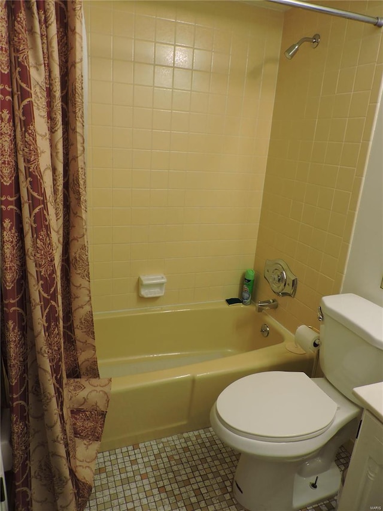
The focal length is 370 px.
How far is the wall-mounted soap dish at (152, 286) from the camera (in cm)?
222.9
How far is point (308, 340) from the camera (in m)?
1.744
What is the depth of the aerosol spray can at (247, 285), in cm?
241.6
